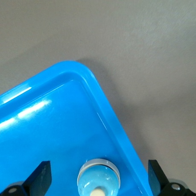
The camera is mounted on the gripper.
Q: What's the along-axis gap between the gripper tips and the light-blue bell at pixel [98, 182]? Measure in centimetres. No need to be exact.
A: 6 centimetres.
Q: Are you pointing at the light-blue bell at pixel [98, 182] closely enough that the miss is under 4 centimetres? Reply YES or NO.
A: NO
